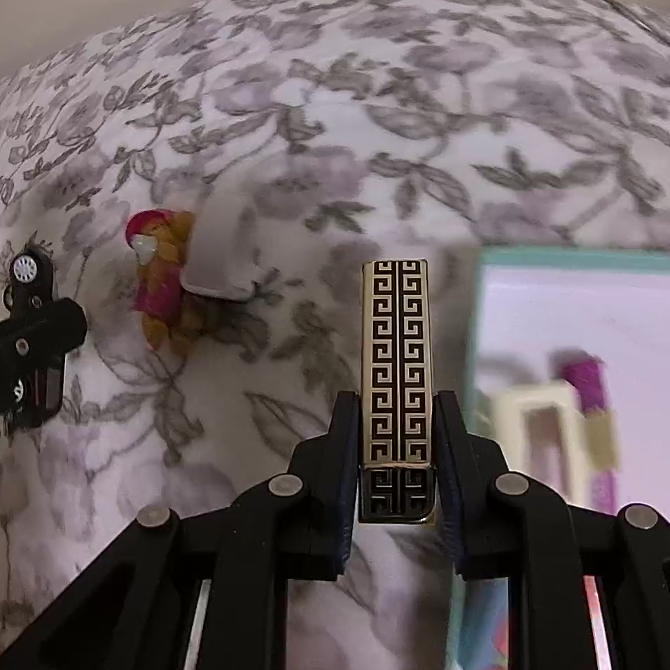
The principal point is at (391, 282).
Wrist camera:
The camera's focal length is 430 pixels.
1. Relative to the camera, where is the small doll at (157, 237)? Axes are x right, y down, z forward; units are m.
(-0.119, -0.028, 0.196)
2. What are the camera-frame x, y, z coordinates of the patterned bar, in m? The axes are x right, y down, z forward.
(0.002, 0.049, 0.106)
